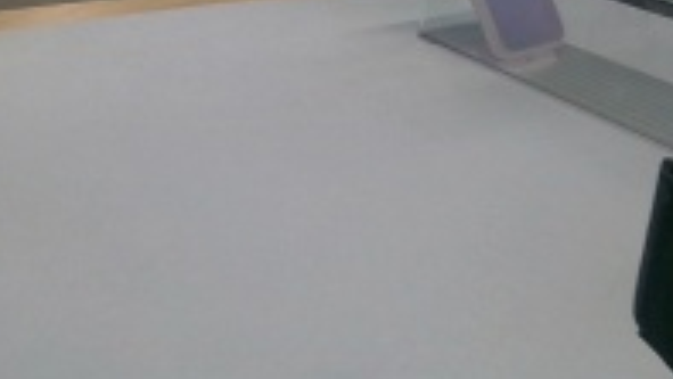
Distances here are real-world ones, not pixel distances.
<question>From the point at (90, 315), how far is the point at (493, 69)? Round it.</question>
<answer>~33 cm</answer>
<question>What is the depth separation between the point at (264, 370) and the point at (620, 285), the farther of the two? Round it.</question>
<answer>~7 cm</answer>
<question>Depth comparison between the point at (493, 69) and the point at (346, 250): which is farther?</question>
<answer>the point at (493, 69)</answer>
